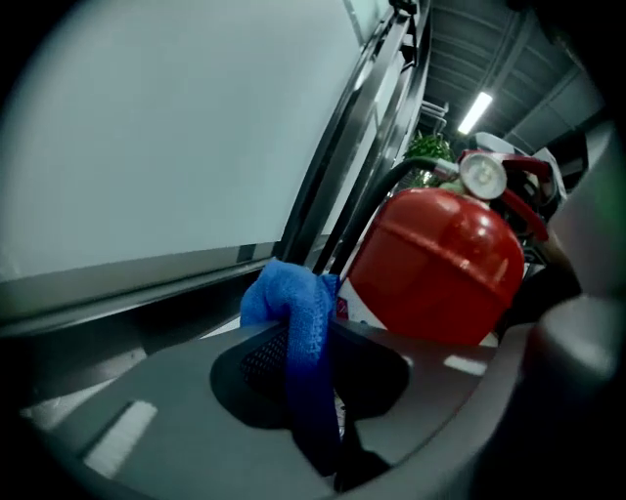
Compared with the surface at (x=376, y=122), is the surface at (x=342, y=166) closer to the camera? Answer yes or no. Yes
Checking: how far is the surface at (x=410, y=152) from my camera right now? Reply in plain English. Roughly 1229 mm.
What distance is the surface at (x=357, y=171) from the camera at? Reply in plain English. I'd say 476 mm.
